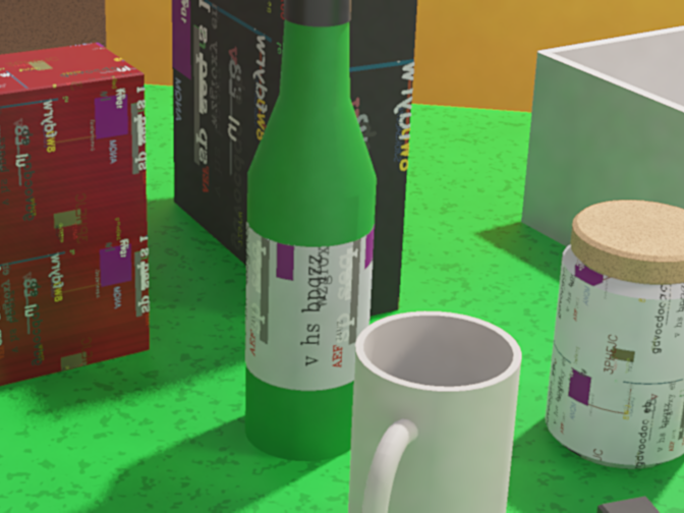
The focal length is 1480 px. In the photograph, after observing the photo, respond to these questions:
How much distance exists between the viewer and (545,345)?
2.763 feet

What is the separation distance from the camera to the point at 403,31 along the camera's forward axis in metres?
0.800

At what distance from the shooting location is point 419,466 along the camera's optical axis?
595 millimetres

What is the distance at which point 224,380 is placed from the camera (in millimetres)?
793

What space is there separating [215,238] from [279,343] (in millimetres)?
270

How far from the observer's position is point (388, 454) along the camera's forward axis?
1.868 ft

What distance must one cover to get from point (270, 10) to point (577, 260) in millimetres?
240

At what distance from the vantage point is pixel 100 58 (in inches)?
30.35

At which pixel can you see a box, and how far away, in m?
(40, 210), 0.751 m

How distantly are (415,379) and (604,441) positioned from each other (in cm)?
12.1

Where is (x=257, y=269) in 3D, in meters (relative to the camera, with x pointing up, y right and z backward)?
(-0.006, -0.040, -0.693)

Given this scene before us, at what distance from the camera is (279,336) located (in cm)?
69.8

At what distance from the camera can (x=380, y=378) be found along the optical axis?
23.21 inches

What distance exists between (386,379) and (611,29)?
84.2 cm

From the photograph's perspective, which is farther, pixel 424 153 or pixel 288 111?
pixel 424 153

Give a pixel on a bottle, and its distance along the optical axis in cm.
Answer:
[307, 245], 67.5 cm

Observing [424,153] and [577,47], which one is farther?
[424,153]

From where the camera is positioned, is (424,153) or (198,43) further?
(424,153)

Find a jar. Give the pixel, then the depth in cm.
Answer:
(632, 333), 69.1 cm

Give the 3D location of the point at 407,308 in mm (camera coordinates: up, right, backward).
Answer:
(-31, 39, -878)
